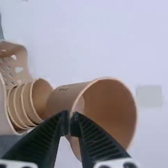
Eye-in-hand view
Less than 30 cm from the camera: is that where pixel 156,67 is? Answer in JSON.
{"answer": false}

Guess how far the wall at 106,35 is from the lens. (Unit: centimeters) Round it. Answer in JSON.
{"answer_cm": 39}

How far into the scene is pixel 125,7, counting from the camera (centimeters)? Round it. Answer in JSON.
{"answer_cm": 37}

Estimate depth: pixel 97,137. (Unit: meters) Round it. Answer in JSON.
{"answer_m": 0.10}

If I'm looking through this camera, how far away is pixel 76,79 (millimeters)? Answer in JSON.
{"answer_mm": 430}

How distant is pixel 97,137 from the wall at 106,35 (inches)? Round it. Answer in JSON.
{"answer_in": 13}

